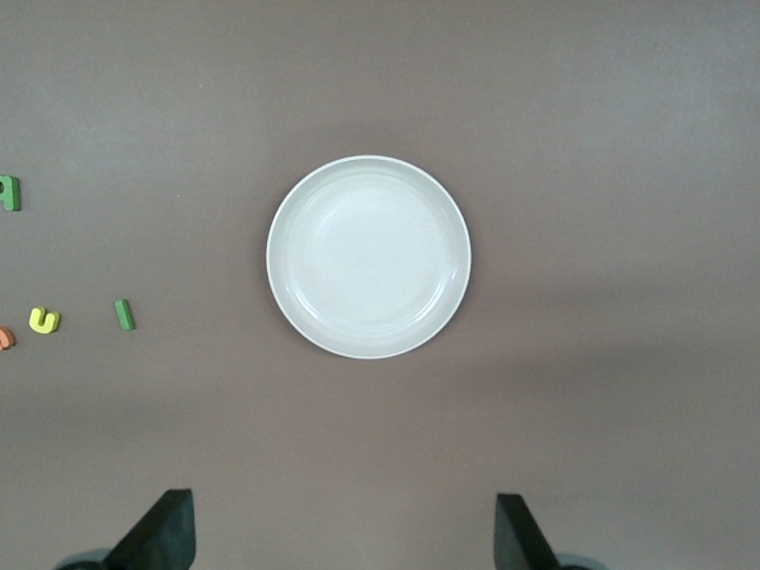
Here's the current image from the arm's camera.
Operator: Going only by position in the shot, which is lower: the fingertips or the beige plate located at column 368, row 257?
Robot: the fingertips
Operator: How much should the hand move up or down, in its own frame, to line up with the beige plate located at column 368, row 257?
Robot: up by 7.9 cm
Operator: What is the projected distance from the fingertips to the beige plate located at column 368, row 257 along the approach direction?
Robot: 36.4 cm
